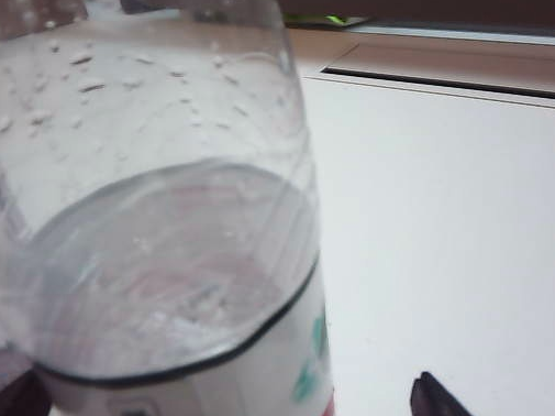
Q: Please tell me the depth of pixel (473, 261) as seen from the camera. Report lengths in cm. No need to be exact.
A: Approximately 28 cm.
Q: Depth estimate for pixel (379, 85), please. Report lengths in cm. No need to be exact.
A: 50 cm or so.
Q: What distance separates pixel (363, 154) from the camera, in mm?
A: About 388 mm from the camera.
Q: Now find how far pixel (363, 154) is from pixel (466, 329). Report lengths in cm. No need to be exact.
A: Around 18 cm, point to point.
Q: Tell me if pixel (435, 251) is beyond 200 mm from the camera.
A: yes
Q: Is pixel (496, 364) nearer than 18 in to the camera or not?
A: yes
